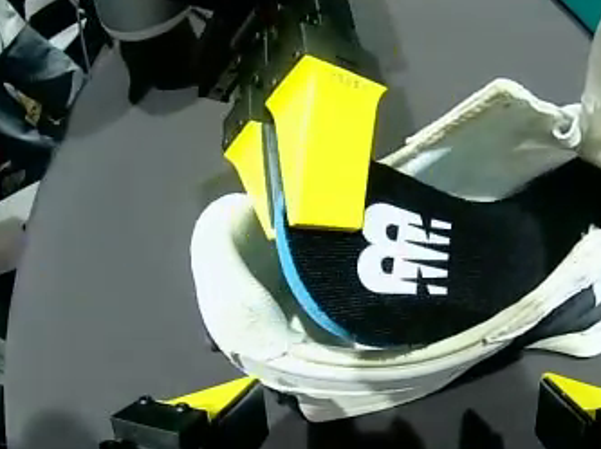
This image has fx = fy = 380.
What's the z-distance of the black insole at column 412, row 255 from the camera?
11 cm.
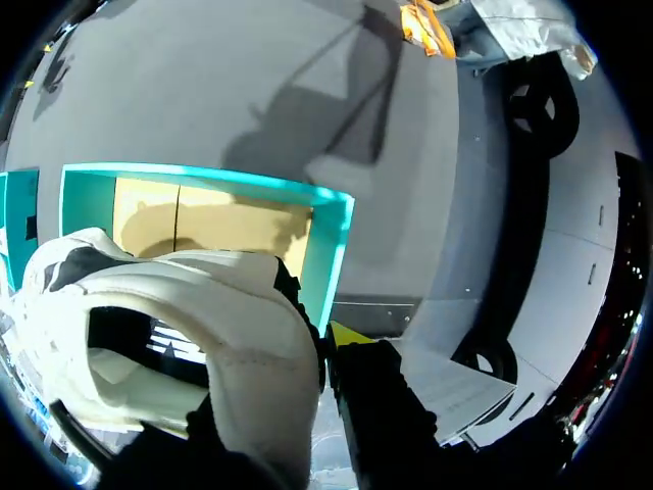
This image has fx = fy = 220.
What's the z-distance of the box at column 336, row 256 from the camera?
21 cm.
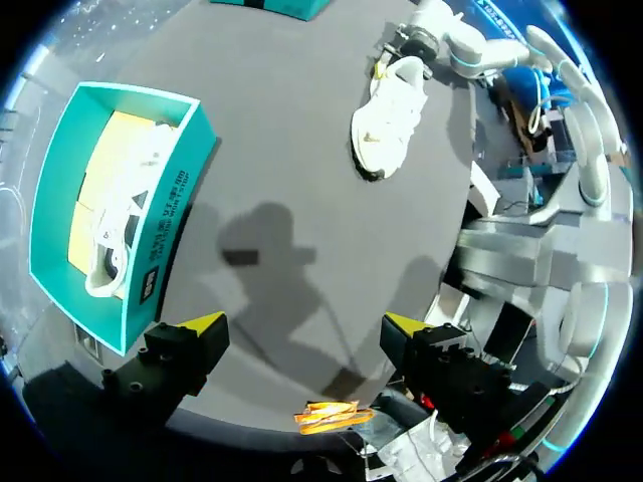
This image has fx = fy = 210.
What's the z-distance of the beige shoe at column 390, row 116 from the camera?
32 cm.
